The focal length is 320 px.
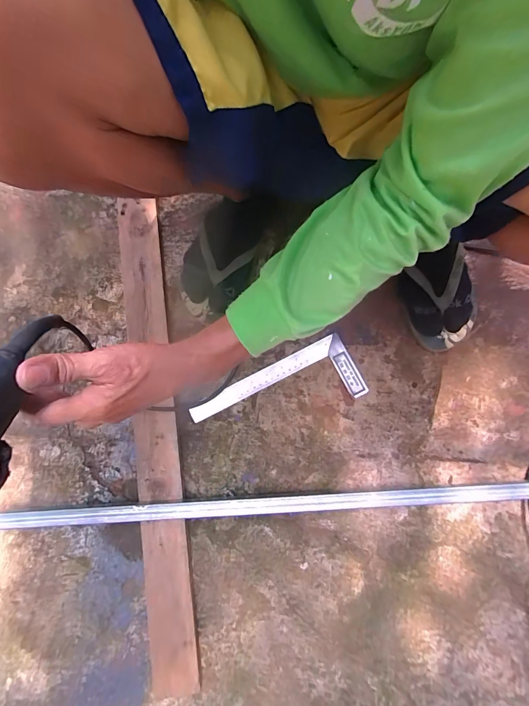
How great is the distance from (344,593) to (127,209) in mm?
650

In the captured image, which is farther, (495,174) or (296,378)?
(296,378)

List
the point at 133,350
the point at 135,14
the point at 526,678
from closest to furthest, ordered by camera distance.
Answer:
the point at 135,14 → the point at 133,350 → the point at 526,678

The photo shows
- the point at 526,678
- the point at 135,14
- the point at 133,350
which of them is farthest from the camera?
the point at 526,678

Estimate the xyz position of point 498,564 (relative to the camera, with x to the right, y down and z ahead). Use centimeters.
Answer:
(32.0, 28.9, 44.4)

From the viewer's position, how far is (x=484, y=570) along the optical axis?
1.447 ft

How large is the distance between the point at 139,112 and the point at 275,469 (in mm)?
426

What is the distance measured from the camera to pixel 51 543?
45.3 centimetres

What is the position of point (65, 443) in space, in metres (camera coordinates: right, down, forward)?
(-0.292, 0.132, 0.478)

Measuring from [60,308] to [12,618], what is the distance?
434 mm

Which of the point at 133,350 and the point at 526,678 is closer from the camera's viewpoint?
the point at 133,350

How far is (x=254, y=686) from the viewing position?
42.3cm

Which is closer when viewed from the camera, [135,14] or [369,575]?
[135,14]

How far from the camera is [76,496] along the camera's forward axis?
1.520 feet

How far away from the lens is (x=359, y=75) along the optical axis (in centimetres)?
25.8

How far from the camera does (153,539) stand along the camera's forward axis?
0.439 m

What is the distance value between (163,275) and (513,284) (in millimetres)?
556

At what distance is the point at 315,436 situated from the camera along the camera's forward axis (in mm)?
478

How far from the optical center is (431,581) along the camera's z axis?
17.23 inches

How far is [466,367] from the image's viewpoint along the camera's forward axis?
492 mm

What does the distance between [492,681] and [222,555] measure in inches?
14.99

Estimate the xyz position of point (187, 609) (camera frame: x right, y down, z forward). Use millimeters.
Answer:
(-100, 332, 421)

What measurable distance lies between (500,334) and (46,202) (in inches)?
30.37
